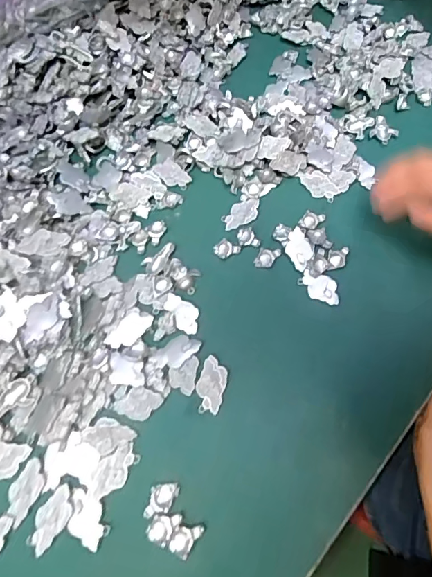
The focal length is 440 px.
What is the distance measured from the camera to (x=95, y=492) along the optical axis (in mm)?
391

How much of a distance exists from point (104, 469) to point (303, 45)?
1.422 feet

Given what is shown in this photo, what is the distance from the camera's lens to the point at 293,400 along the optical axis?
1.279ft

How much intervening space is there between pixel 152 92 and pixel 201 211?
0.482ft

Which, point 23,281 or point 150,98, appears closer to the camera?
point 23,281

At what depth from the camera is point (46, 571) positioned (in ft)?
1.270

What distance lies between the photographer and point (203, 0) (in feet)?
1.445

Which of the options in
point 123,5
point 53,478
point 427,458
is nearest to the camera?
point 427,458

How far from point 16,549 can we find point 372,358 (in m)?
0.275

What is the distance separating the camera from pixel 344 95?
1.347 feet

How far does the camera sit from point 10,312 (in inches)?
16.27

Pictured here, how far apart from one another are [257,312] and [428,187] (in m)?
0.177

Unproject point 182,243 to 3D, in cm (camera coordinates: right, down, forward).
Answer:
(-2.8, -4.8, 42.2)

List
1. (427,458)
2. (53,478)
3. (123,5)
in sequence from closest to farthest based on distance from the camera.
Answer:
(427,458) → (53,478) → (123,5)

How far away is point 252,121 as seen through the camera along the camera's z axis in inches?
16.92

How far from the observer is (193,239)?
421mm

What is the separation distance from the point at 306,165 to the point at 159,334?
0.195m

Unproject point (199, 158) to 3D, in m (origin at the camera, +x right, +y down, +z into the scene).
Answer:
(-0.017, -0.131, 0.429)

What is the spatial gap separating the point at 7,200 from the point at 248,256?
21.7cm

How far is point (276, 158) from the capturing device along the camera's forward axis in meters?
0.404

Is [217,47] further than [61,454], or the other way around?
[217,47]

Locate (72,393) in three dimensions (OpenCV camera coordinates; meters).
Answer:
(-0.102, 0.066, 0.402)
